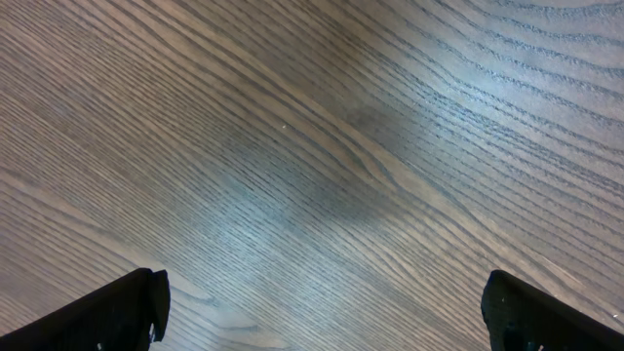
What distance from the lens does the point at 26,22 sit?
0.19 m

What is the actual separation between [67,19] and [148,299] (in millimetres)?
187

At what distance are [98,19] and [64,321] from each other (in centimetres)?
18.5

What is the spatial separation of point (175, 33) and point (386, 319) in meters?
0.23

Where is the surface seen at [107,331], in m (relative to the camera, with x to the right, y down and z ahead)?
(-0.047, 0.036, 0.072)

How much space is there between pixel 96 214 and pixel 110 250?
1.14 inches

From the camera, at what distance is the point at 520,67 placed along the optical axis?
160mm

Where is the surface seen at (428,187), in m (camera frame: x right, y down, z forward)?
(0.068, 0.007, 0.187)

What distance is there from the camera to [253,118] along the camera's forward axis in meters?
0.19

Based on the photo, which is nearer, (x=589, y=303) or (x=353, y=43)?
(x=353, y=43)

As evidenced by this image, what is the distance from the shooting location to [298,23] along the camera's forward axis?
6.62 inches

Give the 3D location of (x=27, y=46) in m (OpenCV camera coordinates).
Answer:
(-0.175, -0.080, 0.192)

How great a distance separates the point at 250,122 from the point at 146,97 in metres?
0.07

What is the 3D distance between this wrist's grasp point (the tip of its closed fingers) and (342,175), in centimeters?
10.3

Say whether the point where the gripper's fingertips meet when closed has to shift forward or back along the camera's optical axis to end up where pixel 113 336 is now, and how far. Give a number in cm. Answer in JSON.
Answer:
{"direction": "back", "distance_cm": 2.0}

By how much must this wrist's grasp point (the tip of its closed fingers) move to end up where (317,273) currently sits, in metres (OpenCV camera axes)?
(0.004, 0.032, 0.120)

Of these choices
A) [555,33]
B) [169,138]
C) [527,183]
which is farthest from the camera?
[169,138]

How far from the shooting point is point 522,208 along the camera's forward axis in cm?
18.3

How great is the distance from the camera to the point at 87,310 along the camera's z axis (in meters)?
0.07

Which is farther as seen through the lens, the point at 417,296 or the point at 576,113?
the point at 417,296

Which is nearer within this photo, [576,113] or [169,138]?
[576,113]

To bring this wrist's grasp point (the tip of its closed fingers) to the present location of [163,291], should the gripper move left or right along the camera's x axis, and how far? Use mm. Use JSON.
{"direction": "left", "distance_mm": 45}

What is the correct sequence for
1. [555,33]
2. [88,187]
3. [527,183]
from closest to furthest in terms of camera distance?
[555,33]
[527,183]
[88,187]

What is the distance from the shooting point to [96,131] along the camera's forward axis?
0.20 m

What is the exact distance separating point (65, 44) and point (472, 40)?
232 mm

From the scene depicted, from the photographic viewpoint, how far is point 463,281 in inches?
7.98

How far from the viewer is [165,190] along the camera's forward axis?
21.1cm
